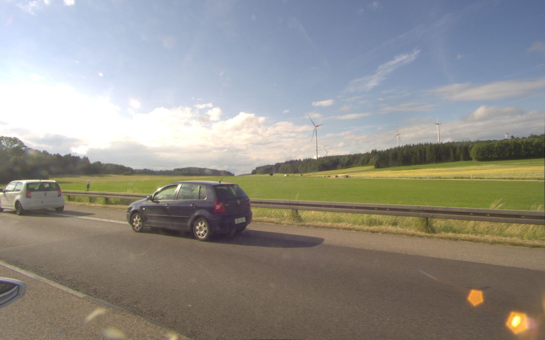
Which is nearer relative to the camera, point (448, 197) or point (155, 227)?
point (155, 227)

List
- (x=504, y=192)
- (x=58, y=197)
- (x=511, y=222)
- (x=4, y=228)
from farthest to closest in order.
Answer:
(x=504, y=192), (x=58, y=197), (x=4, y=228), (x=511, y=222)

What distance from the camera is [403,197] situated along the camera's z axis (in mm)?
38112

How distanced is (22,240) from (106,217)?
4.16 meters

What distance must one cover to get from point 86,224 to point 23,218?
3.72m

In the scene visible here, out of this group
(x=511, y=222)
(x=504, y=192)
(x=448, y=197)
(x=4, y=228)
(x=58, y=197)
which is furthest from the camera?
(x=504, y=192)

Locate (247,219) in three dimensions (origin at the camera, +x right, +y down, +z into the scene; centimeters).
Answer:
(-67, 112, 732)

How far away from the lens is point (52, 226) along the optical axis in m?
8.76

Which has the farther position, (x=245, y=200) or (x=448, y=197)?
(x=448, y=197)

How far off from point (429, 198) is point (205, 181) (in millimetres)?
36416

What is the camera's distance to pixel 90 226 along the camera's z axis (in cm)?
894

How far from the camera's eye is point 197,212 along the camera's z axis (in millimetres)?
6869

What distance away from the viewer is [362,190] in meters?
55.9

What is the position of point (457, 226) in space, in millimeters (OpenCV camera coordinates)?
(6943, 1858, 10480)

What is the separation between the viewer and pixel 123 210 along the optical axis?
13260 millimetres

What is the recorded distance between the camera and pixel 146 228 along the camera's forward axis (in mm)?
7840

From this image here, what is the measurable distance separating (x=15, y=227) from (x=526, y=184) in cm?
7890

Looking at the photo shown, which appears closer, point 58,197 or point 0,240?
point 0,240

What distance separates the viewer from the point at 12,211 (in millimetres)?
12858

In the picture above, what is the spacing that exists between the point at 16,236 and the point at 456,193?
49.3m

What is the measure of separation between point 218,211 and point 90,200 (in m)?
14.0

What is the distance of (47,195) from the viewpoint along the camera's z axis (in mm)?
12390

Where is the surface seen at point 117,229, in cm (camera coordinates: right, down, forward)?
(-470, 158, 842)
